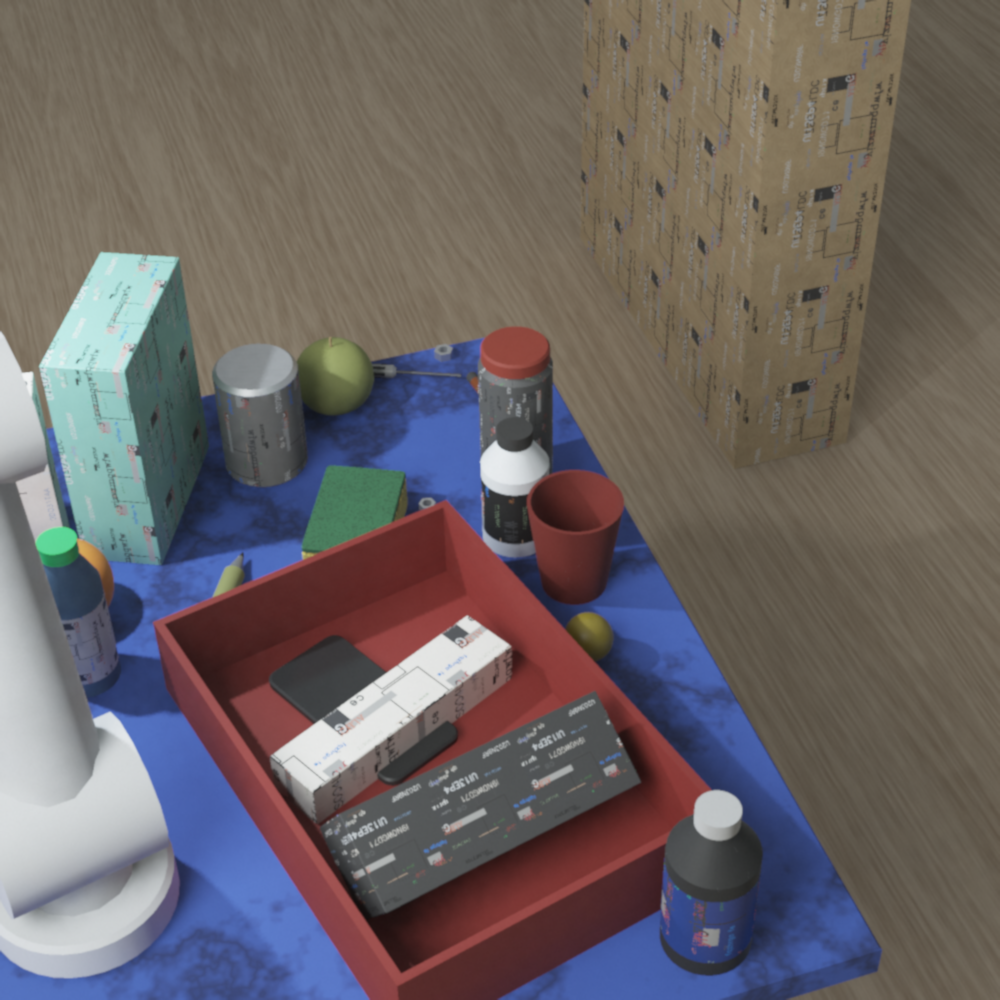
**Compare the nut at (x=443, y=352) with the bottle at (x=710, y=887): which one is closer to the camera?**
The bottle is nearer the lens.

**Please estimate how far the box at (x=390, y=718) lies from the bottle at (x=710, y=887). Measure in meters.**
roughly 0.30 metres

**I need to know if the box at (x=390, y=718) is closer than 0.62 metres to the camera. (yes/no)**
No.

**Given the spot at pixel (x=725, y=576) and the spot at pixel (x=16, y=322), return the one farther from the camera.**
The spot at pixel (x=16, y=322) is further away.

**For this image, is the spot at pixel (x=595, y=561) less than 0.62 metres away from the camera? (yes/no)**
No.

